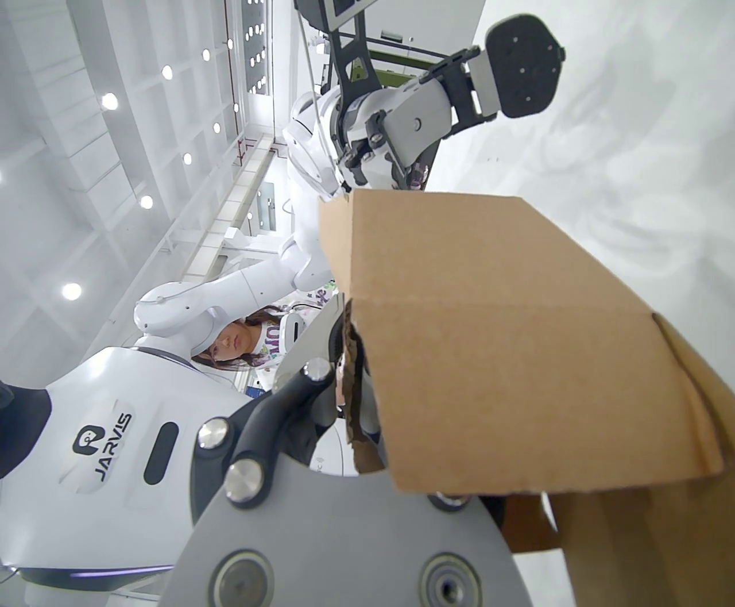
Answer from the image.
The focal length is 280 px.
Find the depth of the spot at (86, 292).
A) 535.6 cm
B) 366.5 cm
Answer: B)
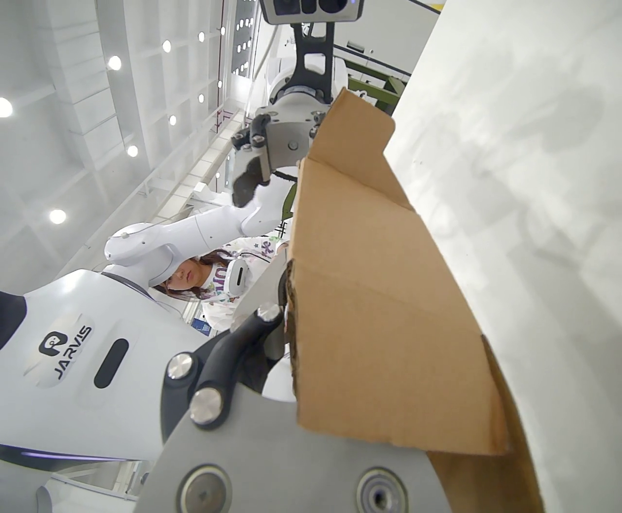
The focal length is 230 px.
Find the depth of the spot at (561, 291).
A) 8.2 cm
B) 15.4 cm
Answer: B)
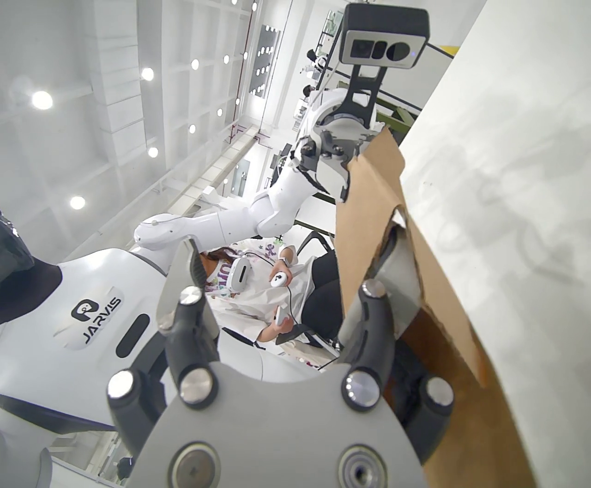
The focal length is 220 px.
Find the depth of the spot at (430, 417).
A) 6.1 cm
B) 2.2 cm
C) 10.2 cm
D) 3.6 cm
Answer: A)
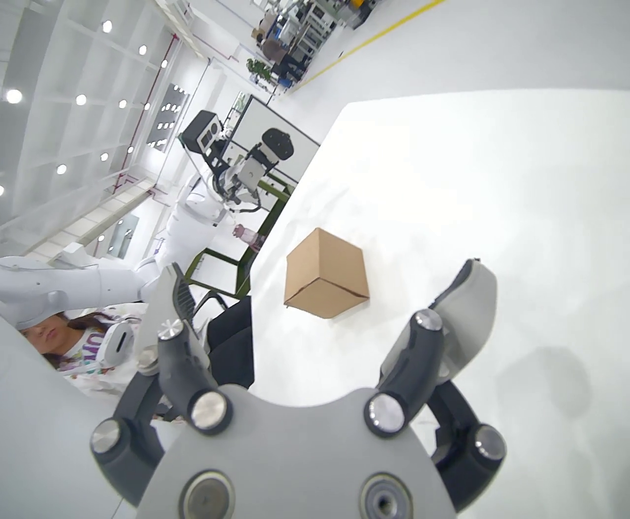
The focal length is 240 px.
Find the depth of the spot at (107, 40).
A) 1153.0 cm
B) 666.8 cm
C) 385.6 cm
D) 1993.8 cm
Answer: C)
